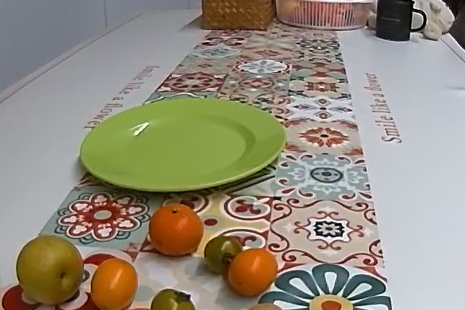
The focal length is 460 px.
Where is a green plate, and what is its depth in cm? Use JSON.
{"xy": [191, 142], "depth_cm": 51.8}
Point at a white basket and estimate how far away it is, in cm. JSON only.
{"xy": [308, 7], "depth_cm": 104.6}
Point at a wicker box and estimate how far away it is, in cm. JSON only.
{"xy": [229, 3], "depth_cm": 102.4}
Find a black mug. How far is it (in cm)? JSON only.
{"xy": [395, 13], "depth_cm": 96.3}
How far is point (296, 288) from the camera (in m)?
0.327
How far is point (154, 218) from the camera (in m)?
0.350
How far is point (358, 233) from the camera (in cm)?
38.2
